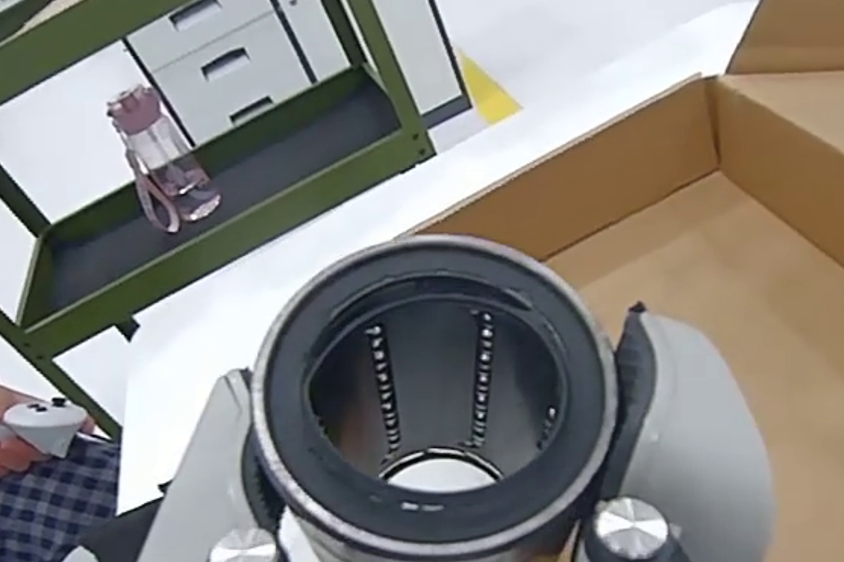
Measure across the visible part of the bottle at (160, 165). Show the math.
Physical size ≈ 20.6 cm
Edges: (121, 96), (191, 219)
Size in pixels = sqrt((191 - 121)^2 + (219 - 96)^2) = 142 px
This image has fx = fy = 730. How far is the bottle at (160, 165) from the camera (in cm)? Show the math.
Depth = focal length * physical size / size in pixels = 730 * 20.6 / 142 = 105.9 cm
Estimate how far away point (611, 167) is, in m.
0.438
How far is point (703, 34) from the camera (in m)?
0.575
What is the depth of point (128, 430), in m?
0.539
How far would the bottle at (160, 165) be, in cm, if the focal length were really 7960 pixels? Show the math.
Depth = focal length * physical size / size in pixels = 7960 * 20.6 / 142 = 1154.8 cm
